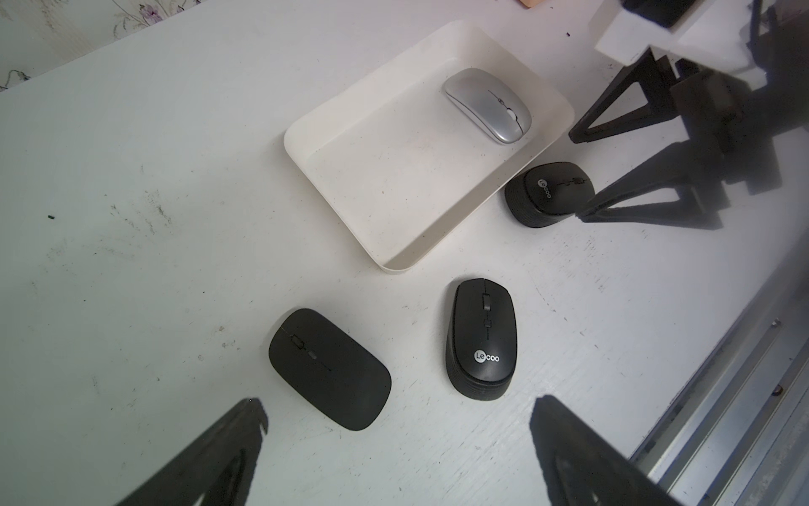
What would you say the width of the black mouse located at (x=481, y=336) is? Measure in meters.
About 0.059 meters, judging by the image.

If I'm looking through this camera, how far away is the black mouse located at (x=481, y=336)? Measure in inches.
Maybe 9.5 inches.

